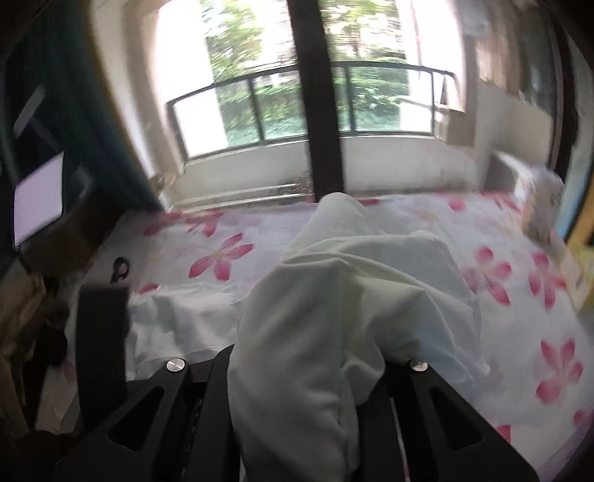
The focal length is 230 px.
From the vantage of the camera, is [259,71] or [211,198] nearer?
[259,71]

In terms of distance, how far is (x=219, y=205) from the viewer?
1.984 metres

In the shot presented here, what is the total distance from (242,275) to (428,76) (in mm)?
2149

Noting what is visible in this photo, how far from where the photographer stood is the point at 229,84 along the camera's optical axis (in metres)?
1.489

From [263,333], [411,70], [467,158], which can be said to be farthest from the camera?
[467,158]

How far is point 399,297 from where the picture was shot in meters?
0.079

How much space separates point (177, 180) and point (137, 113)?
0.771 metres

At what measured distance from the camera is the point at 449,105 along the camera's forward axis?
138.5 cm

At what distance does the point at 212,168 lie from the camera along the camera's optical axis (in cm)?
183.2

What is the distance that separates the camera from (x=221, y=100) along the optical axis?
1574 millimetres

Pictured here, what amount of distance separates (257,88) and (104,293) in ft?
6.412

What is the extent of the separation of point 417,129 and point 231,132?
164.3 centimetres

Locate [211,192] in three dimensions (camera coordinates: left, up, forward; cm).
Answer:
(77.3, 48.4, 196.1)

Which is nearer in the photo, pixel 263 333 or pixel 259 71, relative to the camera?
pixel 263 333

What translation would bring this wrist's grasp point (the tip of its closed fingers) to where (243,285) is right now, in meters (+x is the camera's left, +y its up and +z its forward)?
(0.067, -0.014, 0.155)

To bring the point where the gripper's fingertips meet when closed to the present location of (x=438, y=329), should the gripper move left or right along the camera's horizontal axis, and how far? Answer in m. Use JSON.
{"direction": "right", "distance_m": 0.060}

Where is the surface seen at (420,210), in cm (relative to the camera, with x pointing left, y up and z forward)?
(-20.9, 5.9, 33.8)

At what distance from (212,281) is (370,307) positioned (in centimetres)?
26.2

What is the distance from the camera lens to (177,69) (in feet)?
4.419

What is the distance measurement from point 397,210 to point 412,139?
5.425ft

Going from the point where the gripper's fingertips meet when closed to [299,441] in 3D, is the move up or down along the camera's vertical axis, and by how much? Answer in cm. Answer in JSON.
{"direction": "down", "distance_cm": 1.9}

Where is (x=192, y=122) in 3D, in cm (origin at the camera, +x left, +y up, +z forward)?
(91.1, 110.0, 167.0)

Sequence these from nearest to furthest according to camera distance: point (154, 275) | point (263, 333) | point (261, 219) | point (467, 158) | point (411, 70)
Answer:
1. point (263, 333)
2. point (154, 275)
3. point (261, 219)
4. point (411, 70)
5. point (467, 158)

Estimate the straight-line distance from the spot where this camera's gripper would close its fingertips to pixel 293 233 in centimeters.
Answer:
23.2

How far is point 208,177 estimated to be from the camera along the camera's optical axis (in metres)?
1.876

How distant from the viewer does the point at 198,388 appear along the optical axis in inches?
2.73

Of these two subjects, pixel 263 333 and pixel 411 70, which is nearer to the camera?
pixel 263 333
